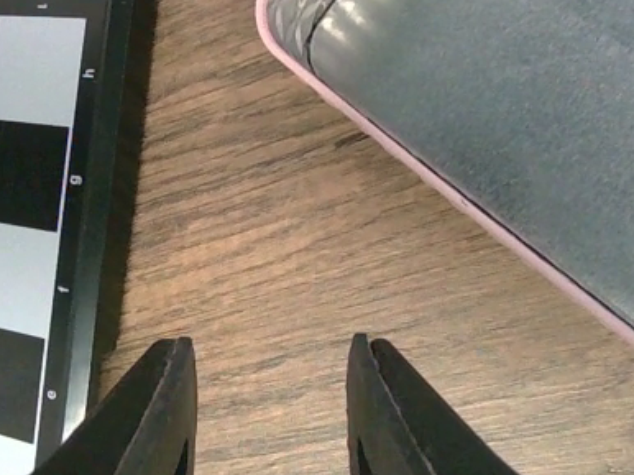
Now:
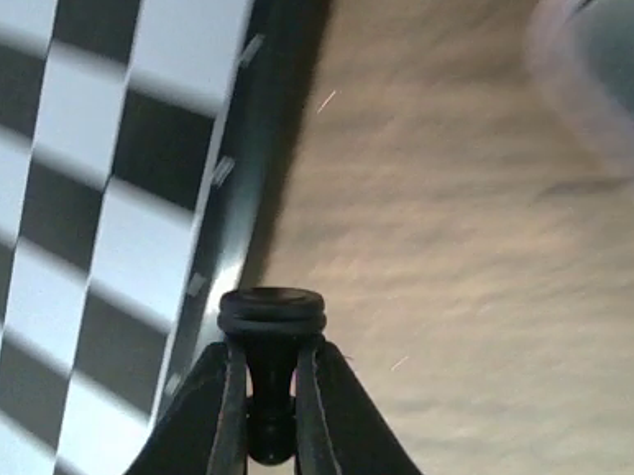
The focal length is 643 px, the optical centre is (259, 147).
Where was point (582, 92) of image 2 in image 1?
[346, 65]
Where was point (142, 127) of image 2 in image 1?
[0, 163]
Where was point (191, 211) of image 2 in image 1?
[52, 231]
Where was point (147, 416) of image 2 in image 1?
[28, 442]
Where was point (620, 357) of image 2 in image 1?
[418, 265]
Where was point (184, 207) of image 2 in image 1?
[45, 230]
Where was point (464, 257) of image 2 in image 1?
[288, 216]
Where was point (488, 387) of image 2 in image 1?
[328, 324]
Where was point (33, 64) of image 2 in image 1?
out of view
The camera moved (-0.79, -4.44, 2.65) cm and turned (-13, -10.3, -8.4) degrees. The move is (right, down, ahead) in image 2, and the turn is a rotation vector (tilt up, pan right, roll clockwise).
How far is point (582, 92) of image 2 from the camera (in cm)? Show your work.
In image 1: (346, 65)
Lens distortion: small
Corrected for the turn = (346, 65) rotated by (13, 10.3, 8.4) degrees = (501, -73)
Shift in y = -73 − 92 = -165 px
Pixels from centre = -73 − 147 = -220 px
Depth = (focal length × move down − pixels from centre × move ahead) / shift = (643 × (-4.44) − (-220) × 2.65) / (-165) = (-2854.92 − (-583)) / (-165) = -2271.92 / (-165) = 13.8 cm
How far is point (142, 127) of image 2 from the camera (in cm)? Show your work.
In image 1: (0, 163)
Lens distortion: small
Corrected for the turn = (0, 163) rotated by (13, 10.3, 8.4) degrees = (133, -11)
Shift in y = -11 − 127 = -138 px
Pixels from centre = -11 − 147 = -158 px
Depth = (focal length × move down − pixels from centre × move ahead) / shift = (643 × (-4.44) − (-158) × 2.65) / (-138) = (-2854.92 − (-418.7)) / (-138) = -2436.22 / (-138) = 17.7 cm
